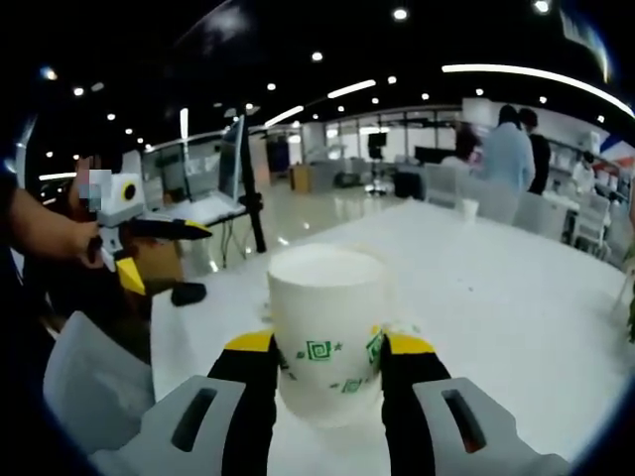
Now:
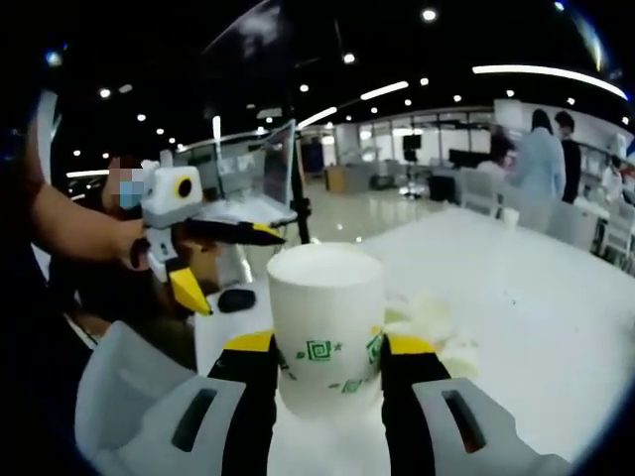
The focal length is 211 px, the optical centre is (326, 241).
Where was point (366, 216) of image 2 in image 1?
[331, 214]
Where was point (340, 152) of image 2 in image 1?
[306, 150]
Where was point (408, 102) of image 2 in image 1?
[375, 100]
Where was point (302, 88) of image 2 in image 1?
[269, 87]
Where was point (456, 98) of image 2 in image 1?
[424, 97]
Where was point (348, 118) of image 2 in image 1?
[315, 117]
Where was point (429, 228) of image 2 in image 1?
[383, 220]
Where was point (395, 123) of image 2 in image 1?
[362, 121]
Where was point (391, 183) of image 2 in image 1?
[356, 181]
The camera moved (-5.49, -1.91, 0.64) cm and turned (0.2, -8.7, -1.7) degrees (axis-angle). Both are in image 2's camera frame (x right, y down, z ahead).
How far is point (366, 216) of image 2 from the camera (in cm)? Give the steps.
Match in image 1: (331, 214)
Lens distortion: small
With the camera's turn undone = (331, 214) rotated by (-0.2, 8.7, 1.7) degrees = (364, 215)
Parallax in x = 364 − 366 = -2 px, too small to triangulate
Depth ≈ 389.8 cm
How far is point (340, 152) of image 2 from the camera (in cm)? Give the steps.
Match in image 1: (306, 150)
Lens distortion: too large to triangulate
Depth ≈ 589.0 cm
